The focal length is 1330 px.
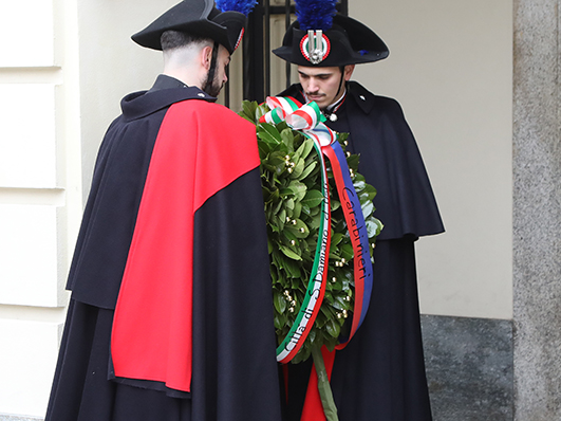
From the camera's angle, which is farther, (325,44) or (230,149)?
(325,44)

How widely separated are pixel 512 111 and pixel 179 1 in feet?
7.93

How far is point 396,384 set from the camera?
5285 mm

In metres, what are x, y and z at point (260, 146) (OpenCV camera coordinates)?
(-0.07, -0.22, 4.66)

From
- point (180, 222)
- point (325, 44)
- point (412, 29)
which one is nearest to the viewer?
point (180, 222)

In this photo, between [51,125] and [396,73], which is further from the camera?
[396,73]

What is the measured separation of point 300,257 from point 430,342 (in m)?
2.78

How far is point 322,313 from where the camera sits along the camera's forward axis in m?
4.78

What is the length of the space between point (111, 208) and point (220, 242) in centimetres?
35

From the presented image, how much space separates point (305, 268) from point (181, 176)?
78 centimetres

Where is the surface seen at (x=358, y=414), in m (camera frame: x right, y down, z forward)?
(0.31, 0.80, 5.23)

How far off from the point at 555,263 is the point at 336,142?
7.61 feet

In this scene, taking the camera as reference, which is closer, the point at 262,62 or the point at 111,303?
the point at 111,303

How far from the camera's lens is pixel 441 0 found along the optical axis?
7024 mm

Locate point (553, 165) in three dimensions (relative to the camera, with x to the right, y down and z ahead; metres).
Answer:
(1.38, -0.23, 6.78)

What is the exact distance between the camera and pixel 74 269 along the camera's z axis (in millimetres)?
4133

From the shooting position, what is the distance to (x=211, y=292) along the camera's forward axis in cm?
405

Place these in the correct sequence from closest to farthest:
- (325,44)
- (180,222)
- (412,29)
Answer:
1. (180,222)
2. (325,44)
3. (412,29)

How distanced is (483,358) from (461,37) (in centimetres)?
169

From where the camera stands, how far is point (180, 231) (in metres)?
3.99

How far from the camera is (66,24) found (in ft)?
15.1

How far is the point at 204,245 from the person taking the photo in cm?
404

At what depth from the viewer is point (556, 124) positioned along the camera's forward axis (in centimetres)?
674
